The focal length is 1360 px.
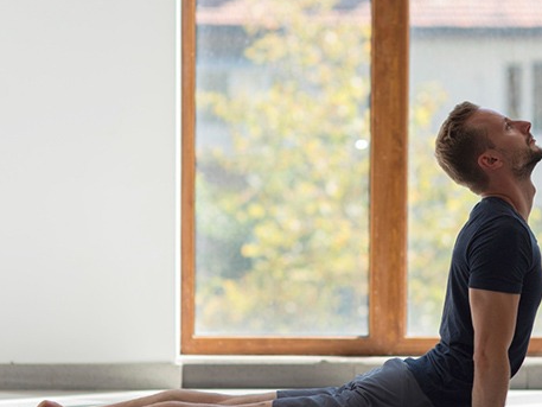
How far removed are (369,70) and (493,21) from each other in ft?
2.27

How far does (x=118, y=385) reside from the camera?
6.39m

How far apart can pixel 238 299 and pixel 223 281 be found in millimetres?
117

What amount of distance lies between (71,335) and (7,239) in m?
0.55

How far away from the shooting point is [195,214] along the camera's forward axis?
22.2ft

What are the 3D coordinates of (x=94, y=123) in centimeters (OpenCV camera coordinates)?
(-84, -38, 647)

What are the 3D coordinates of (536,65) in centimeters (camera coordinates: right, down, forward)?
(134, -69, 683)

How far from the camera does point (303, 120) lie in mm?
6789

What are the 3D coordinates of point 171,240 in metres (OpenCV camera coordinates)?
(-0.47, 0.17, 6.47)

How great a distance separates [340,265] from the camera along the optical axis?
6.77m

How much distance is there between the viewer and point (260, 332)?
6.73 meters

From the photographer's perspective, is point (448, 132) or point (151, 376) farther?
point (151, 376)

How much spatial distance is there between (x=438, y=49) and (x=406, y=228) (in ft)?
3.00

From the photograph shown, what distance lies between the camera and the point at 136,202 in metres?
6.48

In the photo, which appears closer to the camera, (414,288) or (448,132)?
(448,132)

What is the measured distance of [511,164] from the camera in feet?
11.5

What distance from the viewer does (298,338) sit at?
668 centimetres

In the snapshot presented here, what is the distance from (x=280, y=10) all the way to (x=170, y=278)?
1458 millimetres

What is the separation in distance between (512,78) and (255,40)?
1.31m

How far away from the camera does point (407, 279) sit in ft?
22.2

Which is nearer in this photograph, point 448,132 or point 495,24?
point 448,132
